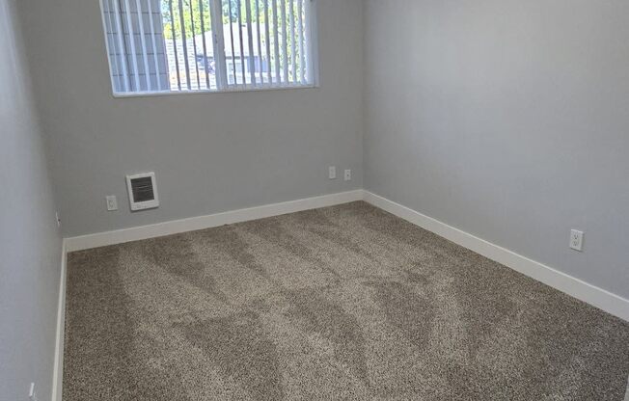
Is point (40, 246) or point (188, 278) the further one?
point (188, 278)

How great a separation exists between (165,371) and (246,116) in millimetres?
2224

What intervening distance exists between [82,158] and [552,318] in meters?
3.13

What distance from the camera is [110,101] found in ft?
10.3

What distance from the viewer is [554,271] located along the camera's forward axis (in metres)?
2.52

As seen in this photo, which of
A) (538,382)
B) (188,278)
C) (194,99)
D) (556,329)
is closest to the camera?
(538,382)

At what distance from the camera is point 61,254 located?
291cm

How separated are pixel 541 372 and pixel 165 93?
115 inches

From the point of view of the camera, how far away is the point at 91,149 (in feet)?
10.4

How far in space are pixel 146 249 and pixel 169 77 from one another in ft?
4.21

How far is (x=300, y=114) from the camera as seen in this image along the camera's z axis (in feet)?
12.5

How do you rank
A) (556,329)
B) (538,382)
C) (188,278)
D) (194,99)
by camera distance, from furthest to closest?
(194,99) → (188,278) → (556,329) → (538,382)

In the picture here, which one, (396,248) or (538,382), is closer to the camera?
(538,382)

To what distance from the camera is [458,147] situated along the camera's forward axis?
305 centimetres

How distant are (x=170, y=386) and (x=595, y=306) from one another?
213 centimetres

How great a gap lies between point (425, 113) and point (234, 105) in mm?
1491

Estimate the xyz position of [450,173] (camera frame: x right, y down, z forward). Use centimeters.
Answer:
(97, -19, 317)

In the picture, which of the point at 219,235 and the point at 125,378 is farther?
the point at 219,235

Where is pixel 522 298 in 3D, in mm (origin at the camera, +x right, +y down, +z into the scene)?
(1131, 533, 2410)

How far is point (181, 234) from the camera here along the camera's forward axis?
354cm

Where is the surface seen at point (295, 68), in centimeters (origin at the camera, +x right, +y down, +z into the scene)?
(-16, -111, 373)

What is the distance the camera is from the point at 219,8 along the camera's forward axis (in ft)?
10.8

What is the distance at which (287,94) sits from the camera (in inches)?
147
